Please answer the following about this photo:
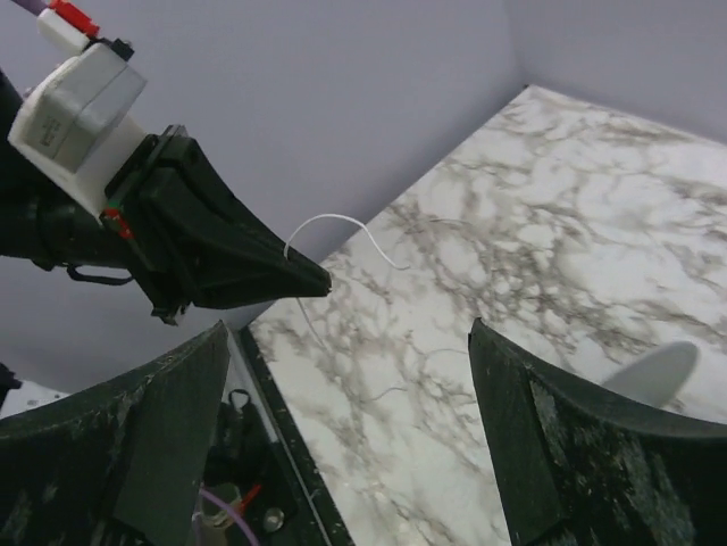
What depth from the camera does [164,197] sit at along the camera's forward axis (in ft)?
0.733

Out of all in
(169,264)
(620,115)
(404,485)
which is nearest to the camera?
(169,264)

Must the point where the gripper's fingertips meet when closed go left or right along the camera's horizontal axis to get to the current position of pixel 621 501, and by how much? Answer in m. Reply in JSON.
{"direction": "right", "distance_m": 0.042}

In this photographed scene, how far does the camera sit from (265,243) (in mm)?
269

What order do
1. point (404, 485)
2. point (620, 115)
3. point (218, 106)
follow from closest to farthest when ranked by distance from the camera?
point (404, 485), point (218, 106), point (620, 115)

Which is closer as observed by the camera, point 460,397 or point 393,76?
point 460,397

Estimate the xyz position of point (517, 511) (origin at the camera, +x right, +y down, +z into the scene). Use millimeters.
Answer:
(36, 56, 105)

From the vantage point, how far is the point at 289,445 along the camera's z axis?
0.652 meters

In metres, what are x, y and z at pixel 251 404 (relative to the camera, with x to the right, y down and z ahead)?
(-0.186, 0.208, 0.718)

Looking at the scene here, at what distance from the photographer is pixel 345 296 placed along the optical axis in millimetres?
762

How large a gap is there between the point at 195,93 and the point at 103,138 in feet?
1.579

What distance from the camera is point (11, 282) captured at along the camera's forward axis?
2.079 ft

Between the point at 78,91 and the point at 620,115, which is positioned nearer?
the point at 78,91

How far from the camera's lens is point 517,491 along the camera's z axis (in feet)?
0.345

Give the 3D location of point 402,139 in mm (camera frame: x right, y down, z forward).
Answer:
(66, -249, 817)

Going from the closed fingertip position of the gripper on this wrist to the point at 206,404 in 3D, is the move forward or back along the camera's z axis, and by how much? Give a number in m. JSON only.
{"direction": "back", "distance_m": 0.023}

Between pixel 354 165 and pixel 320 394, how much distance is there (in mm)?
398

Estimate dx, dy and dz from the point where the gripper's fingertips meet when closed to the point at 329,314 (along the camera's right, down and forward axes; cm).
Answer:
(-5.6, 4.6, 60.6)

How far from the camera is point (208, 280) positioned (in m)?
0.270

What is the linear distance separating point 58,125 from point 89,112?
14 millimetres

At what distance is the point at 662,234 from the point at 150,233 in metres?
0.601

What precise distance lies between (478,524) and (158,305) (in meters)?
0.419

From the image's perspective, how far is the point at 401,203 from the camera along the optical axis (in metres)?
0.827

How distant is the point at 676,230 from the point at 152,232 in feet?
2.005

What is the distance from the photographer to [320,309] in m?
0.772

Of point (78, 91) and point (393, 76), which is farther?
point (393, 76)

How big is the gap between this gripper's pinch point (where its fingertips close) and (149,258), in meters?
0.147
